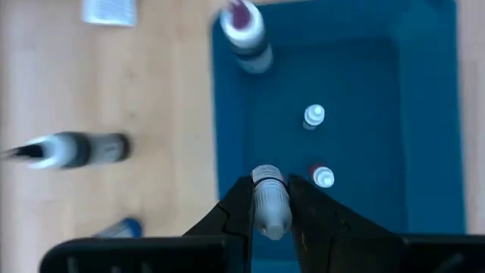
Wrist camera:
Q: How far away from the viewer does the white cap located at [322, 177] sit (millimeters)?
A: 217 mm
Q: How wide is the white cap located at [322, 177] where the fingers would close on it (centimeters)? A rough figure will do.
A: 2 cm
